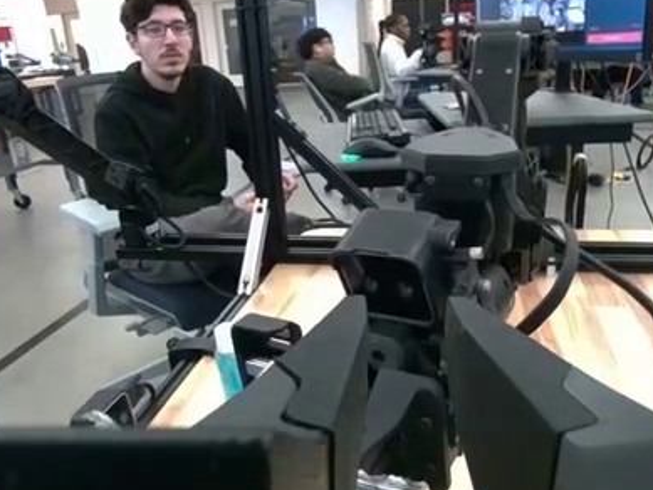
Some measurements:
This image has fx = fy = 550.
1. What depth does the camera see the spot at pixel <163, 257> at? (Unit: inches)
Roughly 37.0 in.
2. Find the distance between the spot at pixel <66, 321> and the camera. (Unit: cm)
Depth: 269.6 cm.
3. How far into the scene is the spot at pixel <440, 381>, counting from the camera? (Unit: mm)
Maybe 248 mm.
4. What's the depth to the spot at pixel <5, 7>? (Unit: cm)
Roughly 511.3 cm from the viewpoint.
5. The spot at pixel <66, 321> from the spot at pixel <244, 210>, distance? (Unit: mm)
My estimate is 1670 mm.
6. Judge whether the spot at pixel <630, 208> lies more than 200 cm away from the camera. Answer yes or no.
yes
